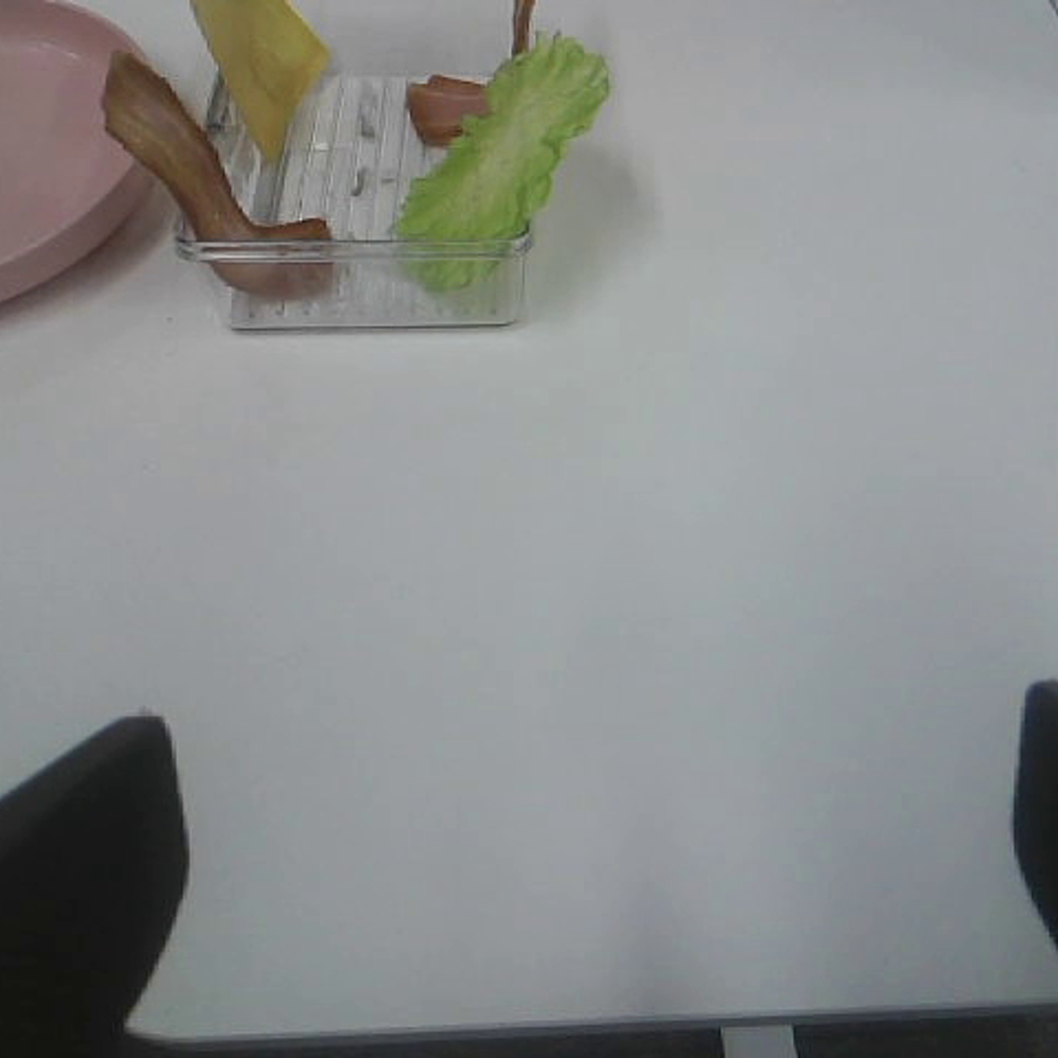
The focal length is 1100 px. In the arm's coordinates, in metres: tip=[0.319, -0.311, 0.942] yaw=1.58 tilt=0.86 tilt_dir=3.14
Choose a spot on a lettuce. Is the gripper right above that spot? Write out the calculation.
Lettuce: pixel (501, 144)
Where the gripper would land: (552, 969)
Error right in the picture: about -0.022 m
Error up in the picture: about 0.303 m
Picture right, in the arm's axes = (cos(yaw), sin(yaw)) = (cos(1.58), sin(1.58)) = (-0.009, 1.000)
Picture up, in the arm's axes = (-sin(yaw), cos(yaw)) = (-1.000, -0.009)
Move = error right * picture right + error up * picture up = -0.022 * (-0.009, 1.000) + 0.303 * (-1.000, -0.009) = (-0.303, -0.025) m
Target = tip + move = (0.319, -0.311) + (-0.303, -0.025) = (0.016, -0.336) m
Length of the move = sqrt((-0.303)^2 + (-0.025)^2) = 0.304 m
Lined up (within 0.02 m)? 0.304 >= 0.02, so no
